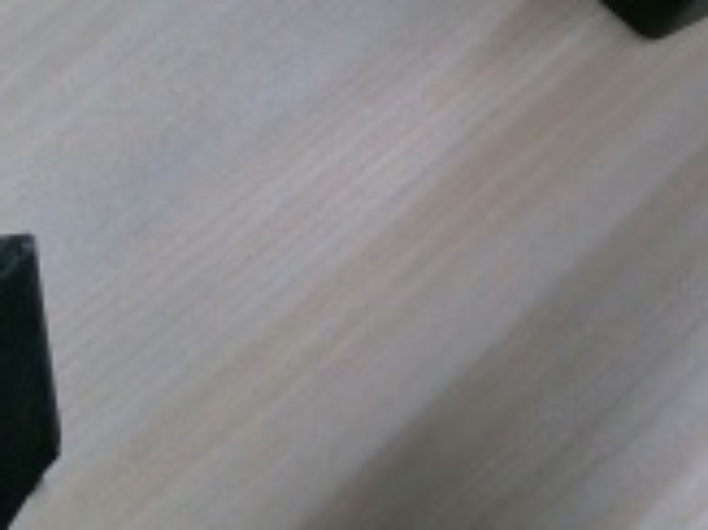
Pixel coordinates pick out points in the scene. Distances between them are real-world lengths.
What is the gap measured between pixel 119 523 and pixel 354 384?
4.4 cm

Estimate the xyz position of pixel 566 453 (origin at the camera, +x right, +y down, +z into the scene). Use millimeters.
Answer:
(37, 33, 162)

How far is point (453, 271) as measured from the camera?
0.170m

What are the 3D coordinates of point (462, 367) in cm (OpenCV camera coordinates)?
(1.9, 1.8, 16.5)

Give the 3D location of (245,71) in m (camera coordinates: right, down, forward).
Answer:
(-0.020, -0.036, 0.179)

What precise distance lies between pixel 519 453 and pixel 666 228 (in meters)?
0.052

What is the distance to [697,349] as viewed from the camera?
168 mm

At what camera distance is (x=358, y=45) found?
0.181 m

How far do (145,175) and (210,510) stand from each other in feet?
0.196

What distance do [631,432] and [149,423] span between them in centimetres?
8.3

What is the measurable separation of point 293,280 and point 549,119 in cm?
5.8

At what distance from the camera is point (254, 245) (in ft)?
0.558

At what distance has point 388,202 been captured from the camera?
173 mm

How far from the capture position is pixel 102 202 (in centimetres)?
17.1

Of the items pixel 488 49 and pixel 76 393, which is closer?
pixel 76 393

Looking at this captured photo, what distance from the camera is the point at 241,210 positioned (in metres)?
0.172

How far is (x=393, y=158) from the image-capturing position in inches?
6.91

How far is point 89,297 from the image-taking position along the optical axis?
6.56 inches

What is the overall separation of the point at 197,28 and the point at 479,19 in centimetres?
5.4
